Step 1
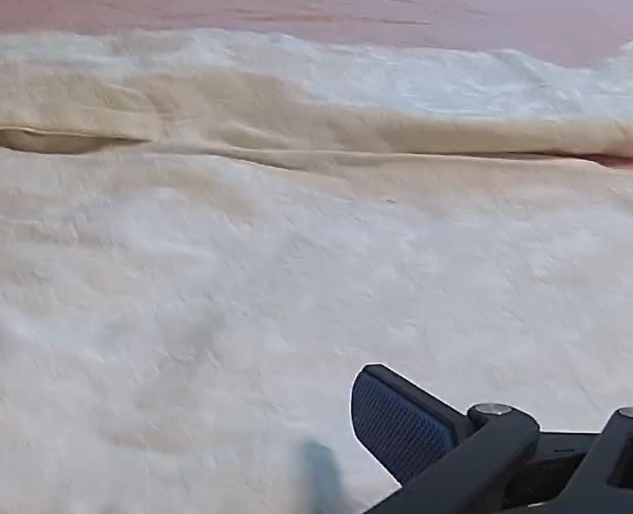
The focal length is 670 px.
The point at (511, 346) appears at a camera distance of 8.7 inches.
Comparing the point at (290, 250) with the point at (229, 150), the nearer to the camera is the point at (290, 250).
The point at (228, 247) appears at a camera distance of 9.4 inches.
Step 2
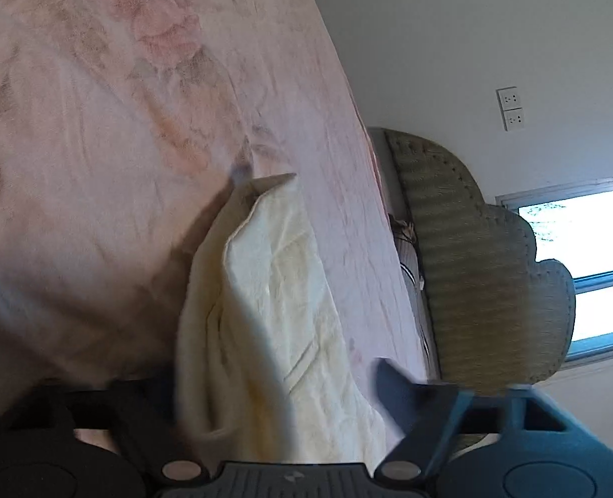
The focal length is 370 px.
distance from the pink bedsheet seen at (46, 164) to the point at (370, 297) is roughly 17.2 inches
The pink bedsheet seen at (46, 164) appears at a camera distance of 3.5 inches.
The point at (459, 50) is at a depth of 44.9 inches.
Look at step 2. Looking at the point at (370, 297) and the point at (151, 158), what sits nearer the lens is the point at (151, 158).
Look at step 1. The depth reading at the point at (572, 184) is 12.1 inches.
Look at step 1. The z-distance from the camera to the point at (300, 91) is 12.3 inches.
